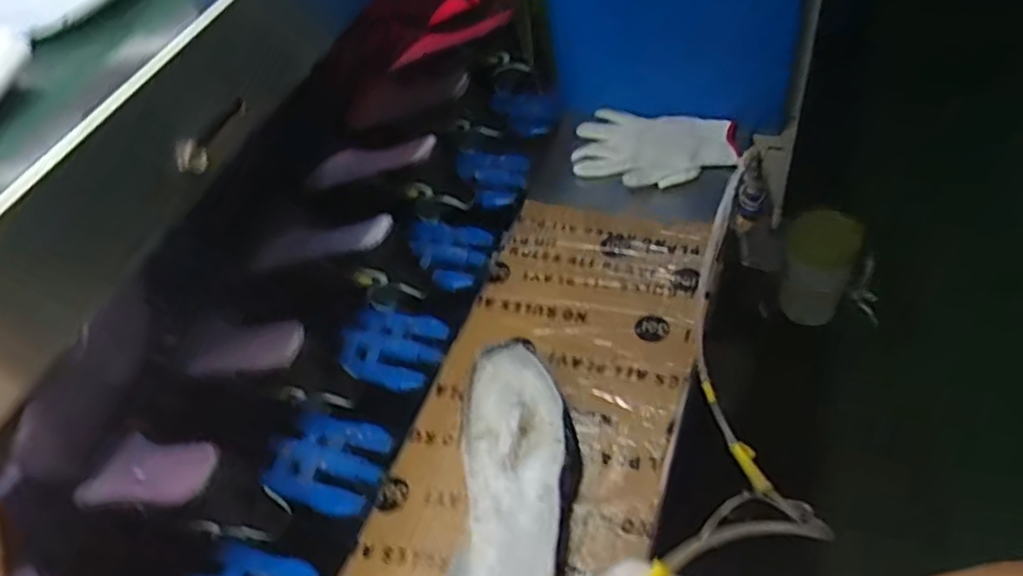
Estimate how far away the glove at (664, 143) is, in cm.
83.9
